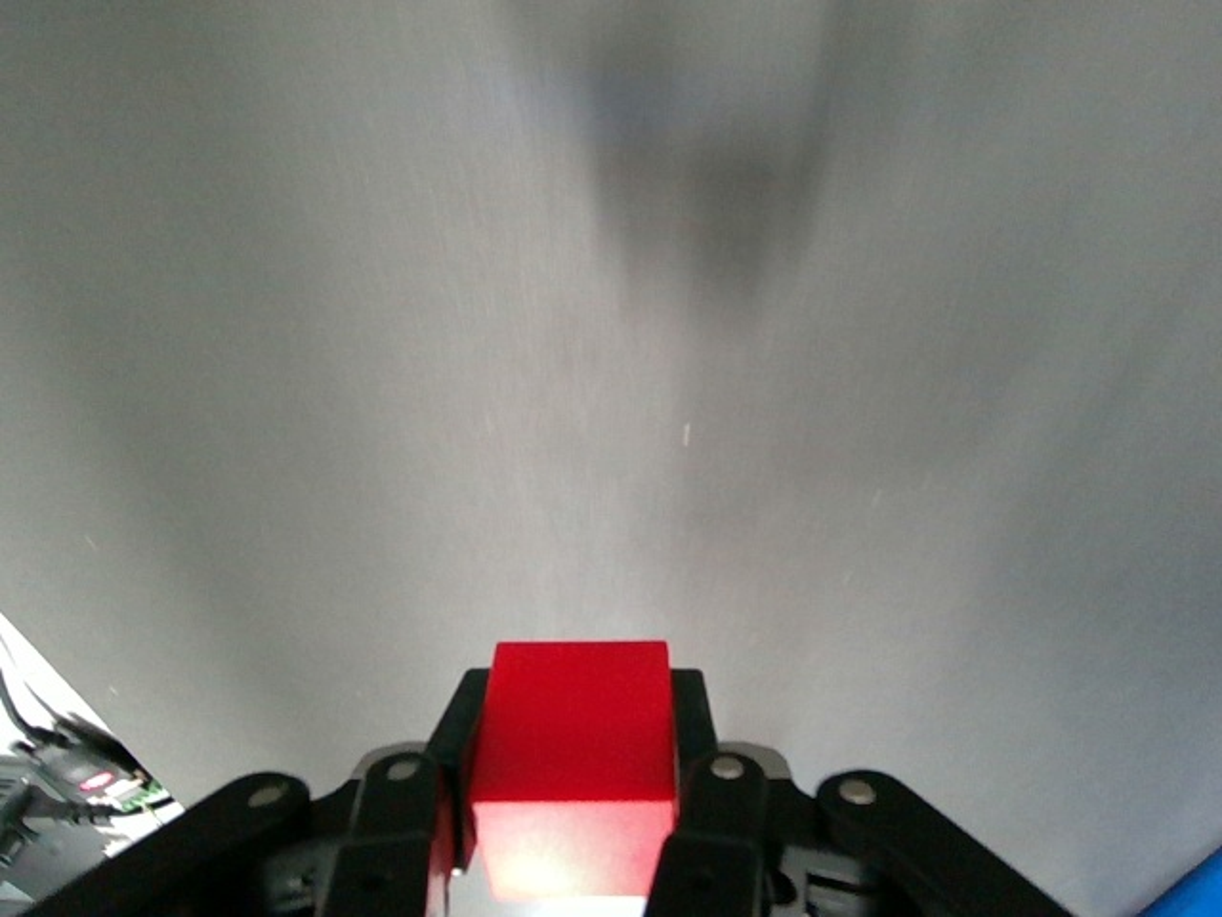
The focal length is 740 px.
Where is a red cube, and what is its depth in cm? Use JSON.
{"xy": [575, 803], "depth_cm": 11.6}
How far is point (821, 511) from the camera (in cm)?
25.4
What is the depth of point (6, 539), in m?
0.297
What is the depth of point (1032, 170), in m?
0.175
